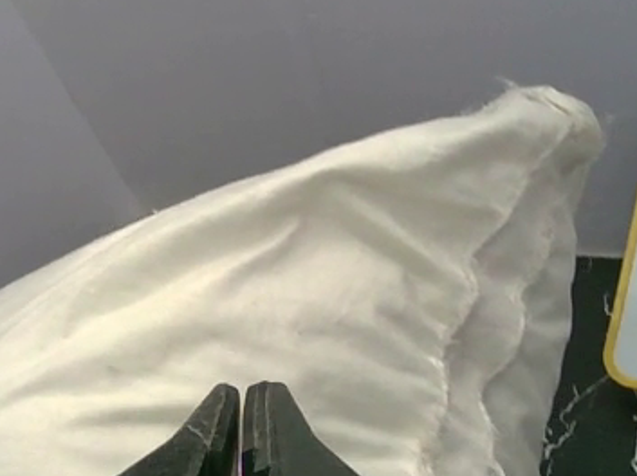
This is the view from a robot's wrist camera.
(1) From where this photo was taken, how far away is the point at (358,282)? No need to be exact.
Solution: 22 cm
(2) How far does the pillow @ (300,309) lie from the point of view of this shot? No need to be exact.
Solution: 22 cm
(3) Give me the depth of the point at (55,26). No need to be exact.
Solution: 85 cm
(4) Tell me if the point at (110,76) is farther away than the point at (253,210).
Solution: yes
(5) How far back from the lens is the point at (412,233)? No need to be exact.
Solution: 23 cm
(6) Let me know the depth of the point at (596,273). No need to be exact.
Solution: 61 cm
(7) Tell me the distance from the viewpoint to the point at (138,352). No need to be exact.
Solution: 20 cm
